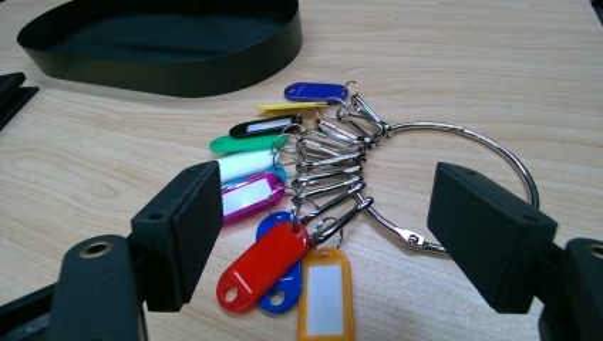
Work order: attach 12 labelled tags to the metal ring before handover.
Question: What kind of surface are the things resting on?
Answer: A light wood-grain tabletop

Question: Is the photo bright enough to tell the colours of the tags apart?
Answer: Yes, the lighting is bright enough to tell the different tag colours apart.

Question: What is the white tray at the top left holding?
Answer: The tray is black, and looks empty

Question: If I'm looking through this camera, how far away is the surface at (199, 142), in centimeters?
Answer: 20.2cm

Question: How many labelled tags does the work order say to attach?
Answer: The work order says to attach 12 labelled tags.

